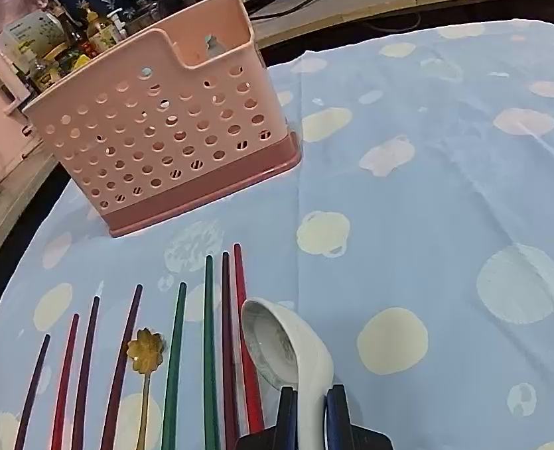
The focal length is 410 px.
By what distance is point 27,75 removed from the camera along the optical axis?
3.080 feet

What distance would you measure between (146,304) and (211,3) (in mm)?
236

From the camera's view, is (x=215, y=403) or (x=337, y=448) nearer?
(x=337, y=448)

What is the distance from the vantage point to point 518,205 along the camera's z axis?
208 millimetres

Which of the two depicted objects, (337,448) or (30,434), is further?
(30,434)

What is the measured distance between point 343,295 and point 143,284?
0.16m

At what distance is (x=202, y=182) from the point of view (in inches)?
12.89

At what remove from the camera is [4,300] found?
1.279 ft

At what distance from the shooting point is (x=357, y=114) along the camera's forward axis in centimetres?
34.8

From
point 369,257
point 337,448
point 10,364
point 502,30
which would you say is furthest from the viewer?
point 502,30

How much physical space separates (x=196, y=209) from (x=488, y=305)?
0.773 feet

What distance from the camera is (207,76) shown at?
0.28 m

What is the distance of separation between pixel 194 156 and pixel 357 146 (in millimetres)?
124

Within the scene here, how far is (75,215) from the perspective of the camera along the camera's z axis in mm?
437

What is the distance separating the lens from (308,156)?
1.068 feet

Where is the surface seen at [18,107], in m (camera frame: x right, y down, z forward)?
(-0.531, -0.267, 0.707)

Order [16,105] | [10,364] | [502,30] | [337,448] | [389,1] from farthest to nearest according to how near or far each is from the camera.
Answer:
[16,105]
[389,1]
[502,30]
[10,364]
[337,448]

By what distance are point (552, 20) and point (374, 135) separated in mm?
574

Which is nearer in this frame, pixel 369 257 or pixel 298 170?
pixel 369 257

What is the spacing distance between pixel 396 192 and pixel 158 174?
0.599 feet

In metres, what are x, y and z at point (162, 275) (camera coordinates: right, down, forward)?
(-0.083, 0.035, 0.291)

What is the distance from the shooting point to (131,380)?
0.764 ft

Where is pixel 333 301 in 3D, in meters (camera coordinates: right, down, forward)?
(0.030, 0.040, 0.213)
